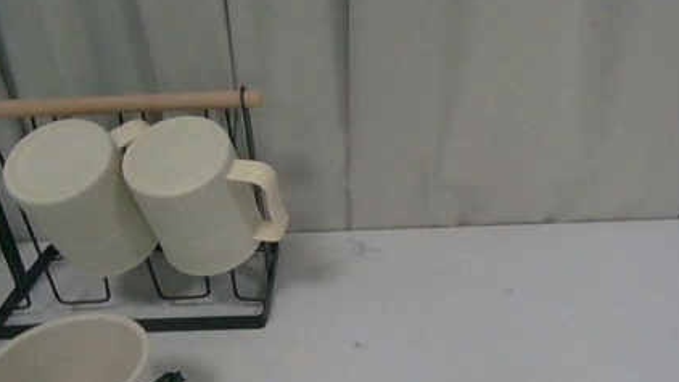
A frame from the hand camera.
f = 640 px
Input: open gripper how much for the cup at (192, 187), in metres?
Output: 0.09 m
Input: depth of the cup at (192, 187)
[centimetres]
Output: 42 cm
